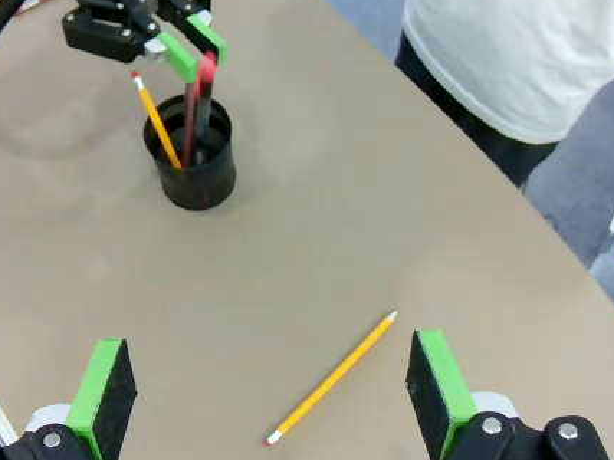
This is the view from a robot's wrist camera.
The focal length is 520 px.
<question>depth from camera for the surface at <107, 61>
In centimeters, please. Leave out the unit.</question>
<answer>60.4</answer>
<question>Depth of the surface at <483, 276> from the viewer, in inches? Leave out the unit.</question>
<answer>21.4</answer>
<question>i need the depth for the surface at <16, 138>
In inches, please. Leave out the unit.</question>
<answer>21.9</answer>
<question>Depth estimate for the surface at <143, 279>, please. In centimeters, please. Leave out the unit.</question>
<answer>51.4</answer>
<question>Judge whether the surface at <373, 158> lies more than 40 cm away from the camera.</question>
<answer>Yes</answer>
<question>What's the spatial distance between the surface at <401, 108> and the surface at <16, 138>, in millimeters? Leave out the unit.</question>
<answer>470</answer>
